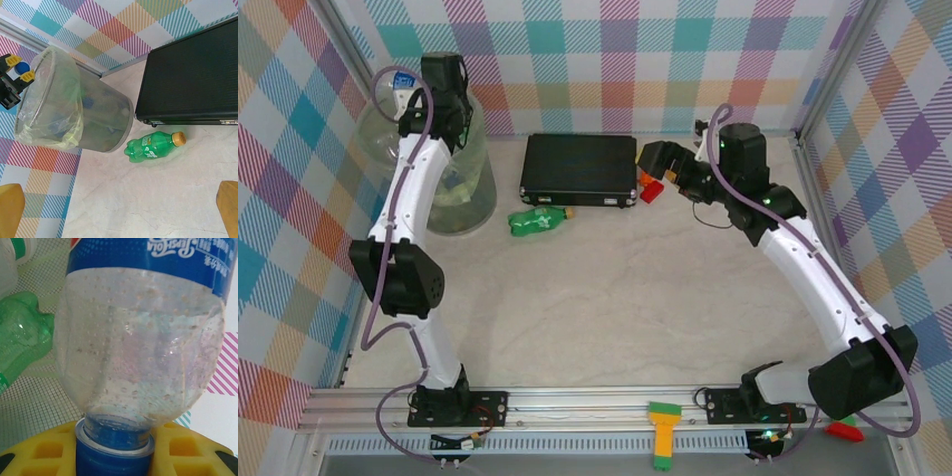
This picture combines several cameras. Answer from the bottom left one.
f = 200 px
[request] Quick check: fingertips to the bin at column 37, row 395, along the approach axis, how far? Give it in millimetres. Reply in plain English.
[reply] Looking down the gripper's axis, the fingertips are behind the bin at column 37, row 395 by 76 millimetres.
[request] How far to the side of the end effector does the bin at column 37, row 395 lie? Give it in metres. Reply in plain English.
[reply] Relative to the jaws, the side-to-side position of the bin at column 37, row 395 is 0.068 metres to the left.
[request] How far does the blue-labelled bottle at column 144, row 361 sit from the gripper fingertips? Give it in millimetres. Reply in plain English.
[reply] From the end effector fingertips to the blue-labelled bottle at column 144, row 361 it is 50 millimetres.
